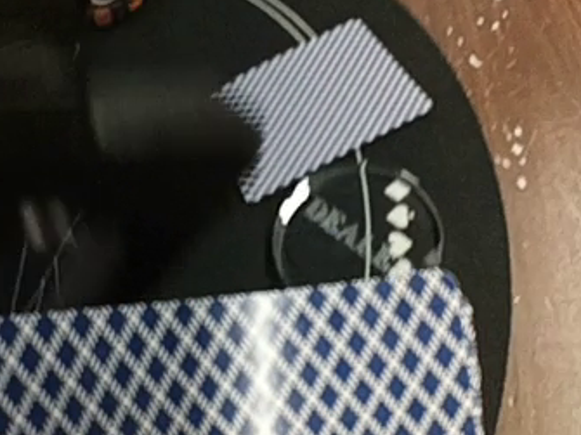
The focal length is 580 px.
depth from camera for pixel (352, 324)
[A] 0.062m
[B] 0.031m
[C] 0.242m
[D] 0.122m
[A] 0.062m
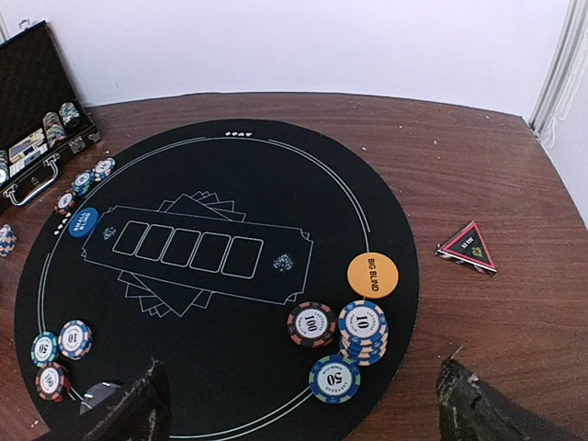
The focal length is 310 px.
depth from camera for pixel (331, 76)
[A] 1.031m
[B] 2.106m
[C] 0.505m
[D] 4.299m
[C] 0.505m
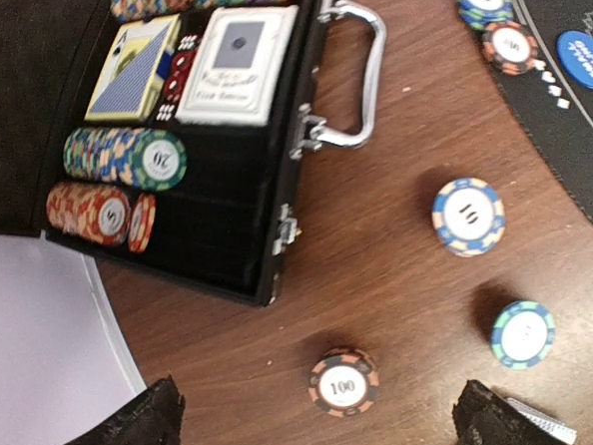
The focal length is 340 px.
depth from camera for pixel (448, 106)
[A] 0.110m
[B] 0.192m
[B] 0.192m
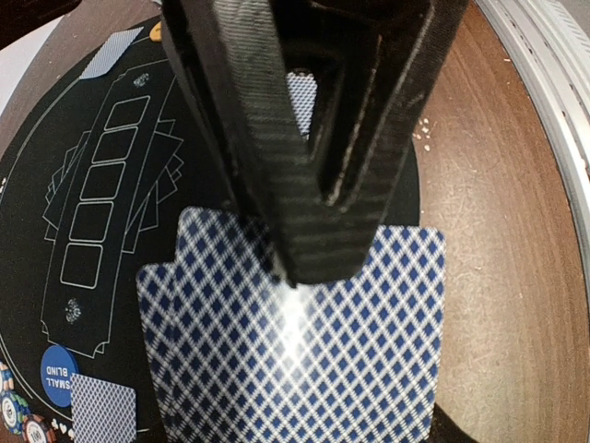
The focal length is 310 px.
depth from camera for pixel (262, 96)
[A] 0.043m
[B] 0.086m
[A] 0.043m
